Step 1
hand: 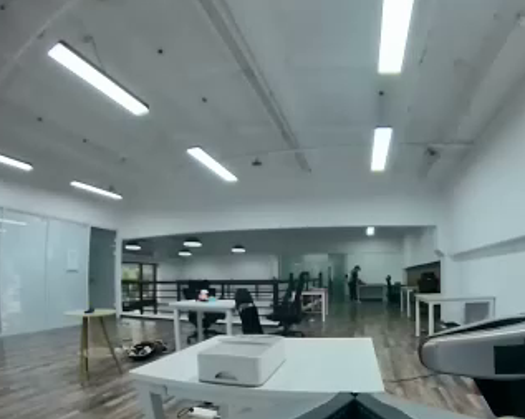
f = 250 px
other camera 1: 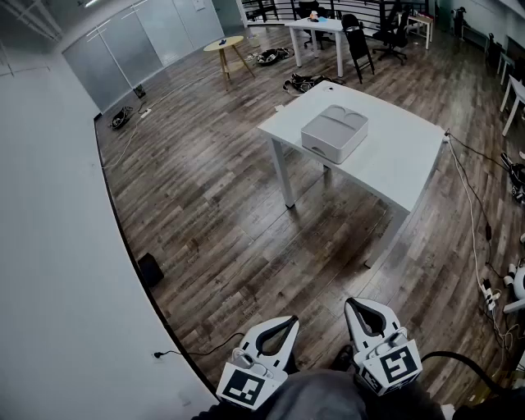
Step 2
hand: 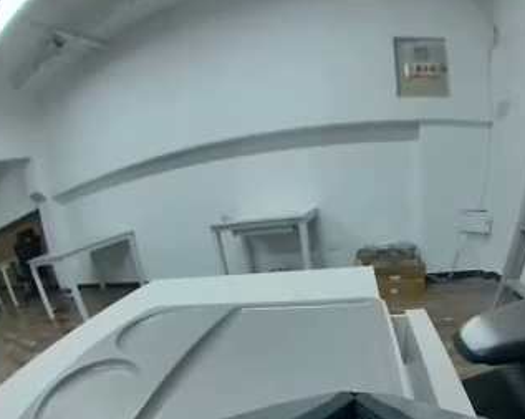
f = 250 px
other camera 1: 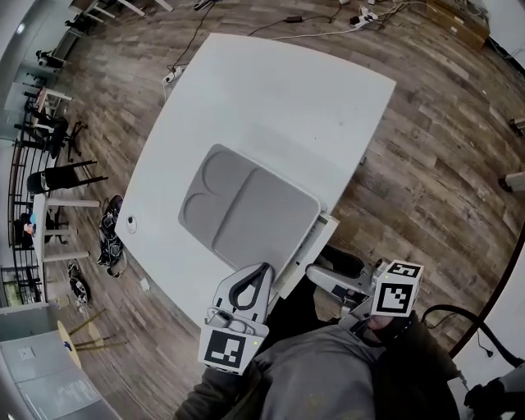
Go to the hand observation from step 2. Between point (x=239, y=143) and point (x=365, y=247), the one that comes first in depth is point (x=365, y=247).
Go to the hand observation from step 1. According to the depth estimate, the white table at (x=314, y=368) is 0.67m from the camera.
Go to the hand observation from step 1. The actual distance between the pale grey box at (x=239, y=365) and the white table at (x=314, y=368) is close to 0.24m.
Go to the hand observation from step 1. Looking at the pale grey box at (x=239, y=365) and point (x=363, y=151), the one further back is point (x=363, y=151).
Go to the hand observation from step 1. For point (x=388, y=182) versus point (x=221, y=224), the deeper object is point (x=221, y=224).
